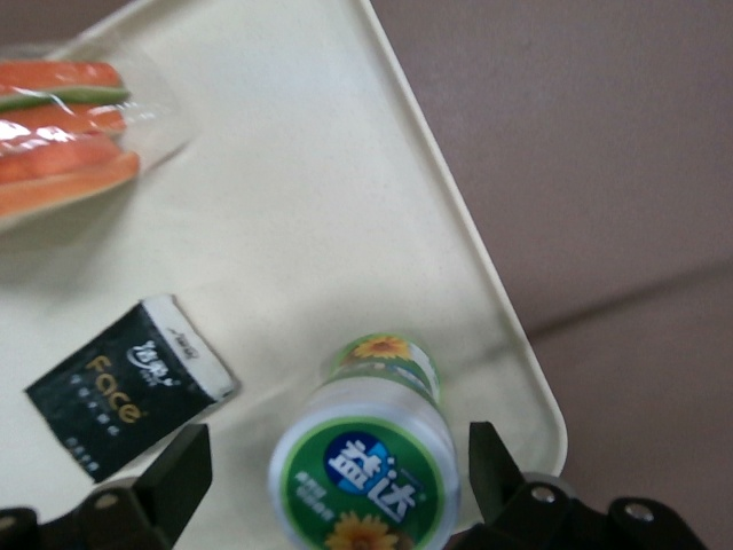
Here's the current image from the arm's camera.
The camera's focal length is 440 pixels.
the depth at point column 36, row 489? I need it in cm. 22.9cm
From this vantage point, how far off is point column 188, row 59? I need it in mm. 194mm
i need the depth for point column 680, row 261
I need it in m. 0.184m
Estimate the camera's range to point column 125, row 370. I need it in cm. 18.4cm
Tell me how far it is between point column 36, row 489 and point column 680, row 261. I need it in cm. 33.1cm
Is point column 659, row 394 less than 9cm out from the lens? No
